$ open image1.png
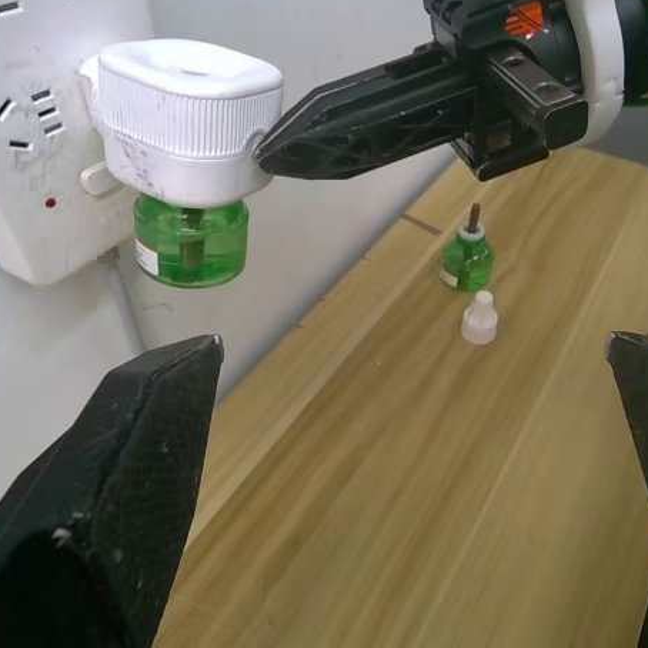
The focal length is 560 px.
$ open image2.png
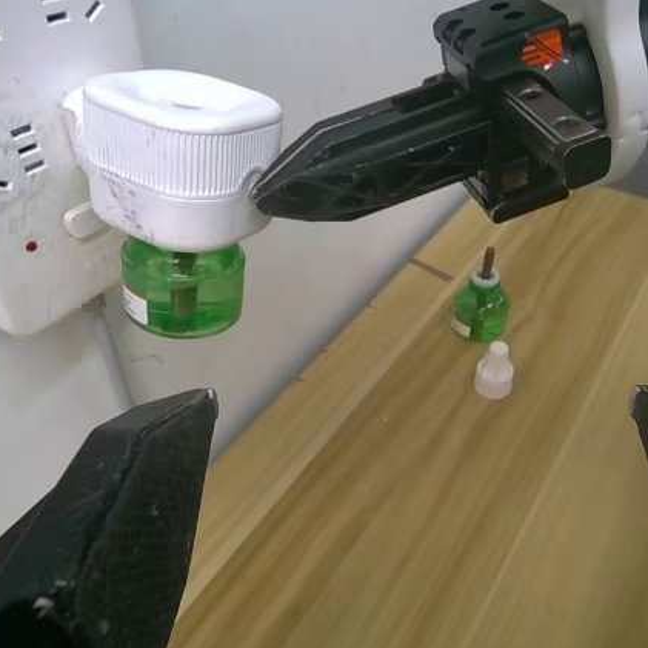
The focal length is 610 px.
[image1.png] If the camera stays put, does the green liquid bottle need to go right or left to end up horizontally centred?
right

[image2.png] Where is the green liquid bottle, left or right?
left

